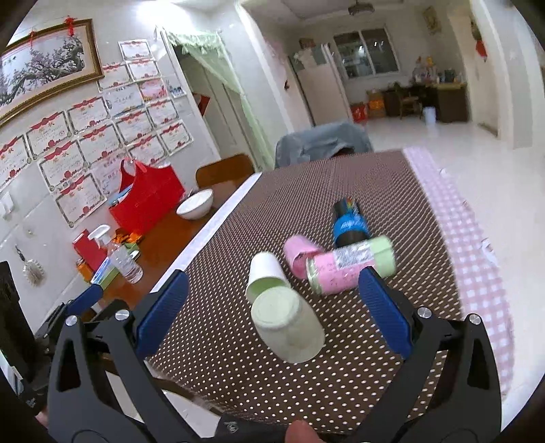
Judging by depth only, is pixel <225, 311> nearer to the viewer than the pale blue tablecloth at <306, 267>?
This image doesn't seem to have a pale blue tablecloth in it.

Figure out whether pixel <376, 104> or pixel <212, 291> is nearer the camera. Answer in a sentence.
From the camera's viewpoint, the closer of pixel <212, 291> and pixel <376, 104> is pixel <212, 291>.

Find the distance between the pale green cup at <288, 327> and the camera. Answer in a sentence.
The depth of the pale green cup at <288, 327> is 19.5 cm.

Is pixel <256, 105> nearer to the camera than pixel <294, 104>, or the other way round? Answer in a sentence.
From the camera's viewpoint, the closer of pixel <294, 104> and pixel <256, 105> is pixel <256, 105>.

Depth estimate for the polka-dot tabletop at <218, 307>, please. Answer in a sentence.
The polka-dot tabletop at <218, 307> appears at a camera distance of 36.9 cm.

